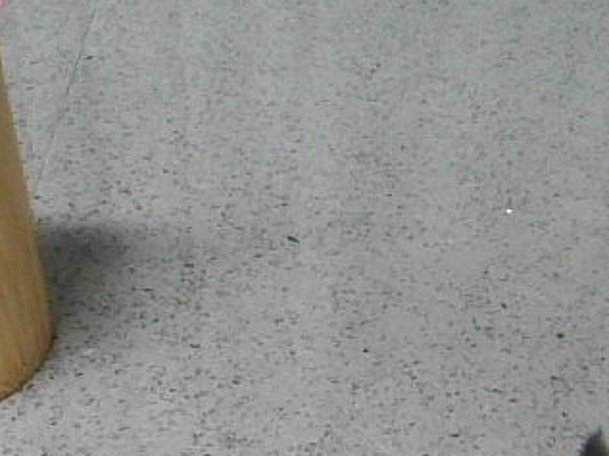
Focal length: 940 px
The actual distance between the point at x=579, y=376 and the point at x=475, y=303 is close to 5.5 centimetres.
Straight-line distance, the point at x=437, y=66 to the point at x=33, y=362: 30.1 centimetres.
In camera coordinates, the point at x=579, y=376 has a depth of 38.0 centimetres.
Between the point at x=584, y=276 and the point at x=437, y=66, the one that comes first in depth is the point at x=584, y=276.
